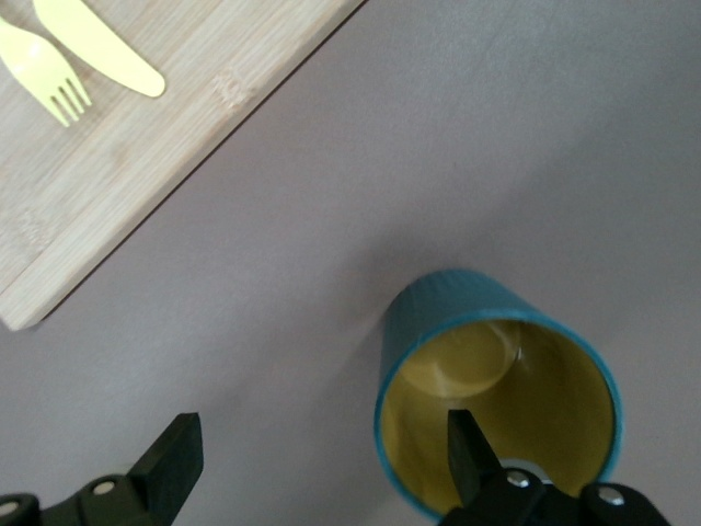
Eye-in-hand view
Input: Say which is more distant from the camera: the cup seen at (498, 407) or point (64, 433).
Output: Point (64, 433)
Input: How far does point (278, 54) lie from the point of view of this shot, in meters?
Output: 0.206 meters
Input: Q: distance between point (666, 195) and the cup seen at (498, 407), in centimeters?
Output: 13.7 centimeters
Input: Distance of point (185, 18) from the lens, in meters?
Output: 0.206 meters
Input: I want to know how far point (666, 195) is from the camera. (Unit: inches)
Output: 8.3 inches
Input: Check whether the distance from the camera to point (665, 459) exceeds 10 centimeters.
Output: Yes
